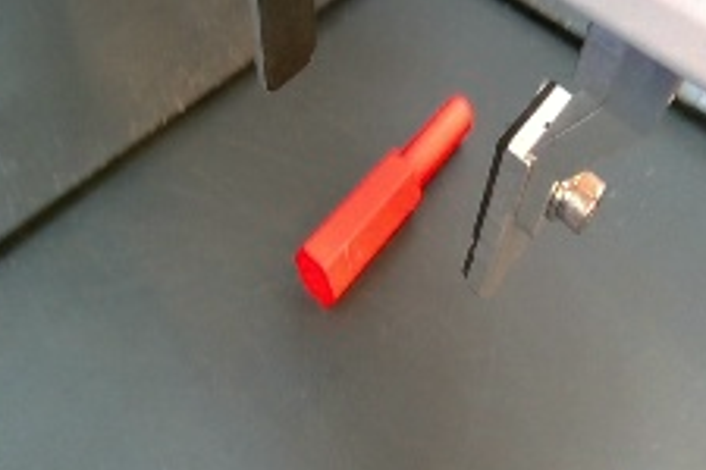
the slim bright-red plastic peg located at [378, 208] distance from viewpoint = 19.4 cm.
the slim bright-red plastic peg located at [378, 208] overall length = 10.3 cm.
